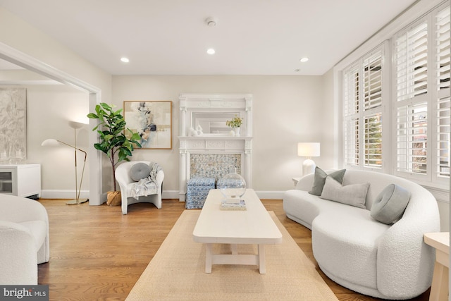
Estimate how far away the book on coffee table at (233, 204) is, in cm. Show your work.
Edge pixels: (220, 205), (246, 205)
Real span ≈ 27.4 cm
Span in pixels = 246 - 220 = 26 px
Focal length ≈ 200 px
Depth = focal length · real span / span in pixels = 200 · 27.4 / 26 = 210.8 cm
